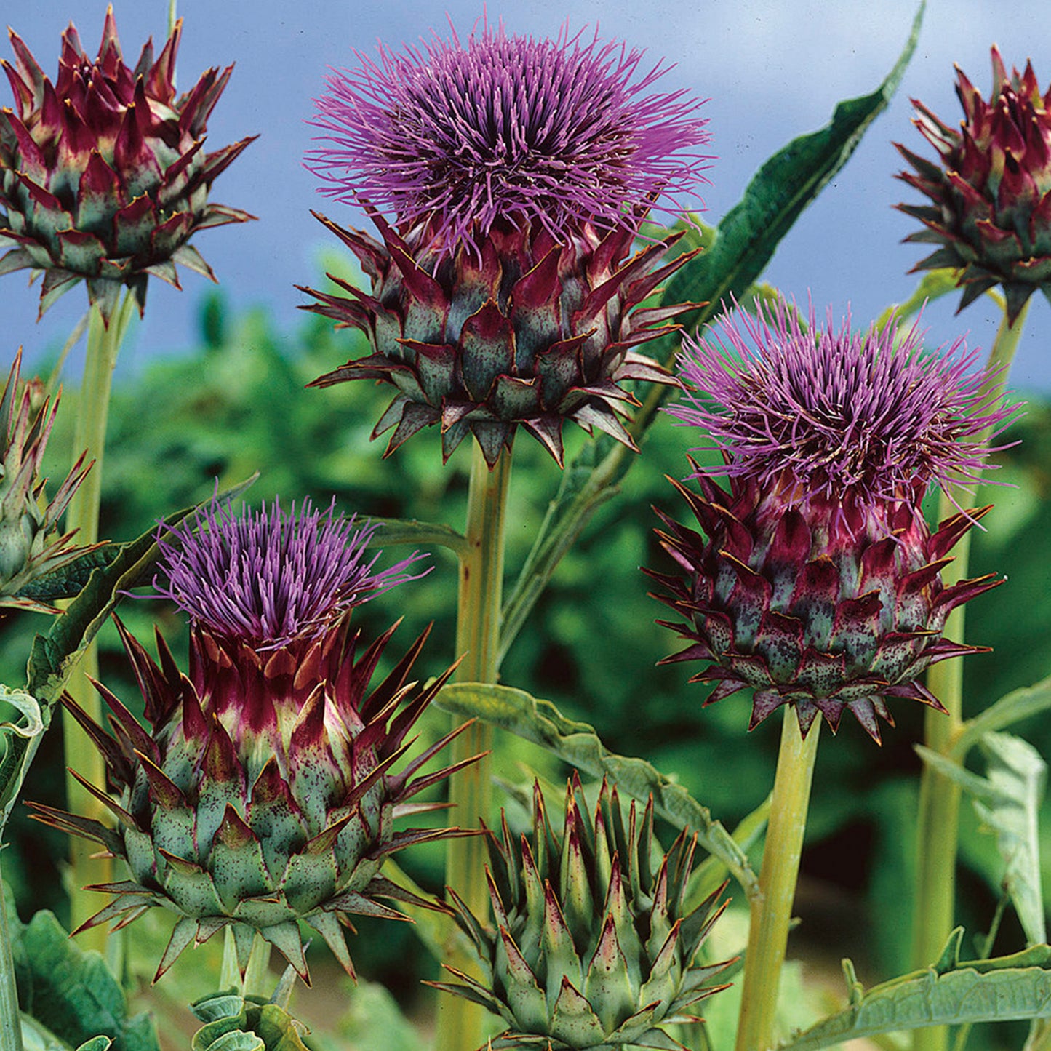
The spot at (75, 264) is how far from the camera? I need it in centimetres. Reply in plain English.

Looking through the camera, the spot at (75, 264) is about 39.0 centimetres away.

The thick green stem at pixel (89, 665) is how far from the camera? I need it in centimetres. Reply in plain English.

Looking through the camera, the thick green stem at pixel (89, 665) is about 42.4 centimetres away.

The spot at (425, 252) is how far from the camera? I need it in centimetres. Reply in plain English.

Looking through the camera, the spot at (425, 252) is about 36.9 centimetres away.

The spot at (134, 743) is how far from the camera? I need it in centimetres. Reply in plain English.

Looking through the camera, the spot at (134, 743) is about 36.2 centimetres away.

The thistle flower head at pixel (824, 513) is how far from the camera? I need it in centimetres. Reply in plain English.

Looking through the camera, the thistle flower head at pixel (824, 513) is about 36.6 centimetres away.

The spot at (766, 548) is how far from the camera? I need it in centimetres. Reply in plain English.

Looking through the camera, the spot at (766, 548) is about 36.7 centimetres away.

